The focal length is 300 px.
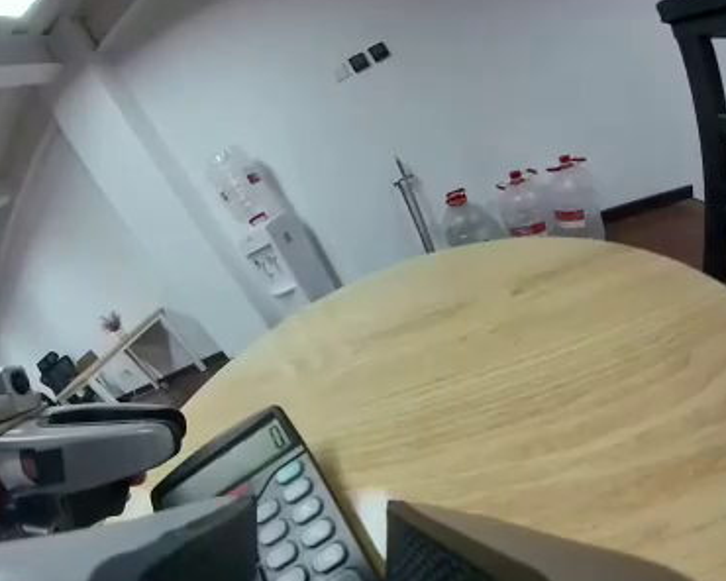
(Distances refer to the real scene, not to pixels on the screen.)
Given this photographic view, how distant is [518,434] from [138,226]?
2.283m

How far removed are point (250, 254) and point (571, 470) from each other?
1.744 metres

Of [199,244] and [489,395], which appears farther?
[199,244]

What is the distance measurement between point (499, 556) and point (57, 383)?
4.766 metres

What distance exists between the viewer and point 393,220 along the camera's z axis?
5.891 ft

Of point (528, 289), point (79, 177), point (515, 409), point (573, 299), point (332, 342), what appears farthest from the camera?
point (79, 177)

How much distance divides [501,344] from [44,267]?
151.78 inches

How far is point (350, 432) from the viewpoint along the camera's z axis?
19.1 centimetres

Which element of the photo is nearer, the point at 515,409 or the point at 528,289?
the point at 515,409

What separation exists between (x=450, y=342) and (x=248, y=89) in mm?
1872

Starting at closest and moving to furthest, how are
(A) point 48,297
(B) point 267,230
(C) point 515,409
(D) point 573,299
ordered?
(C) point 515,409
(D) point 573,299
(B) point 267,230
(A) point 48,297

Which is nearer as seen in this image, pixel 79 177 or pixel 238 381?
pixel 238 381

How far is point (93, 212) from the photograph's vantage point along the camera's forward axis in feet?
6.101

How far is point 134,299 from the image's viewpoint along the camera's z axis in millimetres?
2206

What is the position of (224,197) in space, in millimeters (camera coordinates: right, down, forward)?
(-743, -543, 1557)

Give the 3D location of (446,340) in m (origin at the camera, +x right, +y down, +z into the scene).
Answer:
(0.068, 0.039, 0.240)

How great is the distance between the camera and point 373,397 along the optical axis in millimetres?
214

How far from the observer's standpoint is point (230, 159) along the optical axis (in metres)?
1.477

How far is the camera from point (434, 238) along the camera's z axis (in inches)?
71.59

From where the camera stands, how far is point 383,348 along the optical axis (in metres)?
0.271

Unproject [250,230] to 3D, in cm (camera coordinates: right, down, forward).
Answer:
(-61.5, -35.1, 160.6)

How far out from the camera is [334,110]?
156.6 cm

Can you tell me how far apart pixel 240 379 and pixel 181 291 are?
1923 mm
